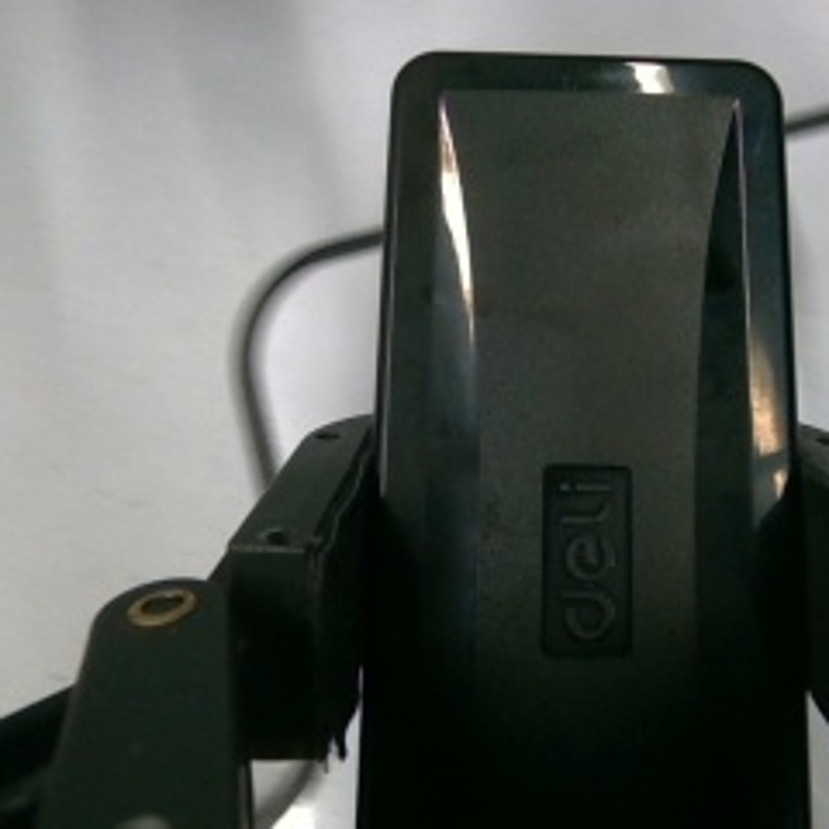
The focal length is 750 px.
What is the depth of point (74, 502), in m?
0.12
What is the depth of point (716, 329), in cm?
7.8
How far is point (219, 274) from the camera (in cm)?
12.5
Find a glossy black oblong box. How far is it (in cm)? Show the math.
Location: (582, 682)
Endpoints: (378, 440), (789, 440)
Size in pixels = 789 - 378 = 411 px
Real size ≈ 4.2 cm
Distance = focal length × real size / size in pixels = 750 × 4.2 / 411 = 7.7 cm
